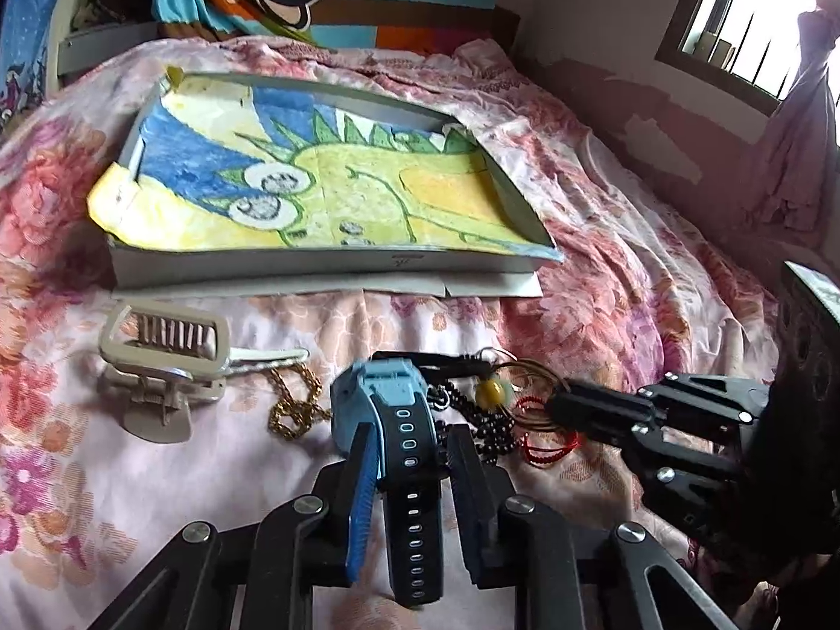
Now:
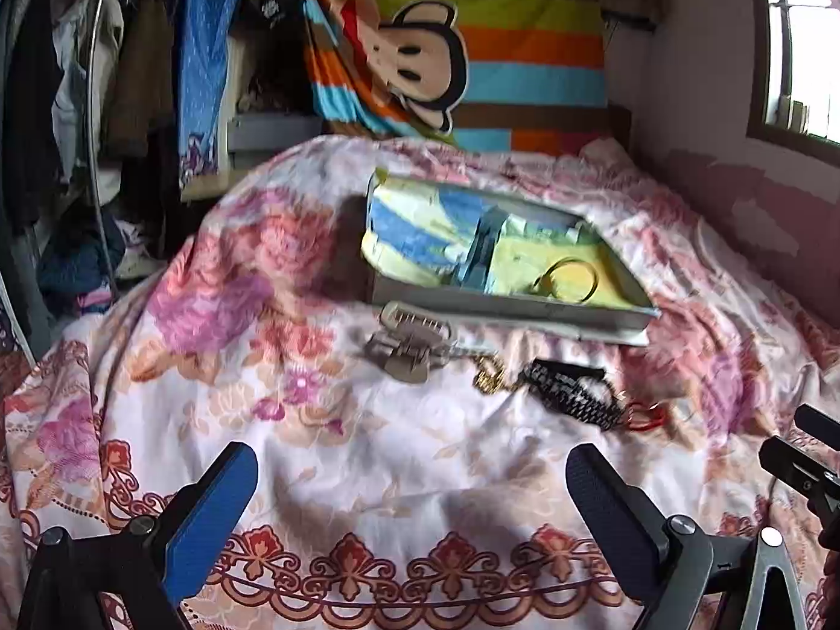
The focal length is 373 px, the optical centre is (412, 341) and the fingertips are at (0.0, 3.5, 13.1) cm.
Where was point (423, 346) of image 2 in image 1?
[166, 381]
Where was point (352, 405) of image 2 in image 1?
[87, 511]
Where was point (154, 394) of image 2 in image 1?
out of view
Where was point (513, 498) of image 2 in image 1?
out of view
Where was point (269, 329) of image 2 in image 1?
out of view
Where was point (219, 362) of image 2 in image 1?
out of view
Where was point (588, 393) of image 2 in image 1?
[460, 396]
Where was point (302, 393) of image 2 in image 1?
[28, 493]
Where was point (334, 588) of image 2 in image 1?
out of view
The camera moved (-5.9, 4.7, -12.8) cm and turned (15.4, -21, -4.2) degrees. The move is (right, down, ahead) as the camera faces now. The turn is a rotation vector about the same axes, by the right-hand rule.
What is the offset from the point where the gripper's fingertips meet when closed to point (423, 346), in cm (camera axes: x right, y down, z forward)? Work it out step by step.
In image 1: (166, 381)
Lens distortion: noticeable, but triangulation still works here
With the camera's turn undone = (166, 381) rotated by (-15.4, 21, 4.2) degrees = (317, 462)
Parallax in y = 462 − 346 = 116 px
Pixels from centre = 462 − 341 = 121 px
Depth = (focal length × move down − pixels from centre × move ahead) ÷ parallax = (373 × 4.7 − 121 × (-12.8)) ÷ 116 = (1753.1 − (-1548.8)) ÷ 116 = 3301.9 ÷ 116 = 28.5 cm
Right of the camera = (x − centre x) × depth ÷ focal length = (423 − 412) × 28.5 ÷ 373 = 0.8 cm
Down from the camera = (y − centre y) × depth ÷ focal length = (346 − 341) × 28.5 ÷ 373 = 0.4 cm
From the fingertips = (right, down, depth) − fingertips = (0.8, 0.4, 28.5) − (0.0, 3.5, 13.1) = (0.8, -3.1, 15.4) cm
If I closed now, would that point be between the fingertips? no
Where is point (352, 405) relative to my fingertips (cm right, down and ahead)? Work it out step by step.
In image 1: (87, 511)
Lens distortion: too large to triangulate
Depth by eye ≈ 24.3 cm
Right of the camera ≈ -4.0 cm
Down from the camera ≈ 4.3 cm
From the fingertips = (right, down, depth) − fingertips = (-4.0, 4.3, 24.3) − (0.0, 3.5, 13.1) = (-4.0, 0.8, 11.2) cm
If I closed now, would that point be between the fingertips? no
